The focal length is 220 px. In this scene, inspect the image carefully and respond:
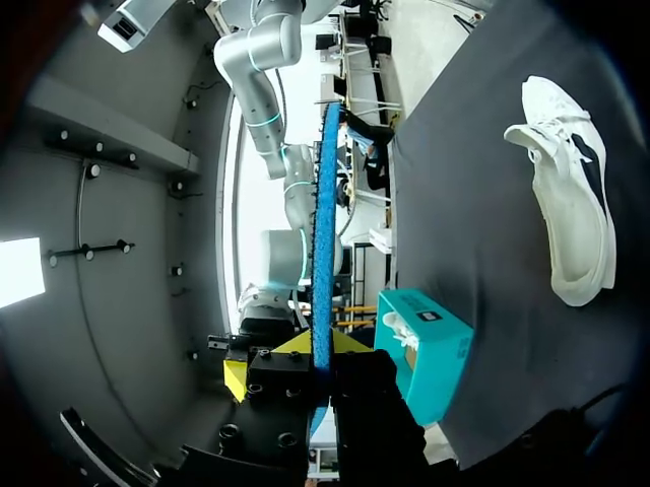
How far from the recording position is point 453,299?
46.1cm

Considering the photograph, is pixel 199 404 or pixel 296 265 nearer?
pixel 296 265

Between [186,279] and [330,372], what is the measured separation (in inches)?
141.58

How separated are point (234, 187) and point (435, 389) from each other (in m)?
3.506

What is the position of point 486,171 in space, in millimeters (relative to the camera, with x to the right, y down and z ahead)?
(326, -153, 315)

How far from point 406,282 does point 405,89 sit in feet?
8.695

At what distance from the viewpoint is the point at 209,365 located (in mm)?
3043

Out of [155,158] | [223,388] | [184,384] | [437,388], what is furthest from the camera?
[223,388]

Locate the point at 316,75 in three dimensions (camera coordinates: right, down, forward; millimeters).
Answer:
(-128, -3206, 3015)

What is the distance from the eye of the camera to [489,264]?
0.331 m

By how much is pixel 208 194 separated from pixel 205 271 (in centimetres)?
118.0

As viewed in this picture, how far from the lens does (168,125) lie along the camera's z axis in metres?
2.082

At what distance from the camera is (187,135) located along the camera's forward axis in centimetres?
261.1

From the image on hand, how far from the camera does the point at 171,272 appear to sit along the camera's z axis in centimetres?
260.2

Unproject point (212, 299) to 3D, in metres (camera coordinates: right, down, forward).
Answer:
(-1.739, 0.805, 2.996)

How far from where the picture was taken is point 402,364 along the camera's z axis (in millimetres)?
690

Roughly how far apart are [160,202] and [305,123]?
8.385 ft

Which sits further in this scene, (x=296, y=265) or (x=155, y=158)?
(x=155, y=158)

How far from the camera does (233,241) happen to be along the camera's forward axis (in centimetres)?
326.8

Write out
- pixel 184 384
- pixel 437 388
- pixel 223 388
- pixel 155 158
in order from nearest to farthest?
pixel 437 388
pixel 155 158
pixel 184 384
pixel 223 388

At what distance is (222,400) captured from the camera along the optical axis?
285.4cm

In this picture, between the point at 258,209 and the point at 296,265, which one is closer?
the point at 296,265

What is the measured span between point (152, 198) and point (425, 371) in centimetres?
319.8
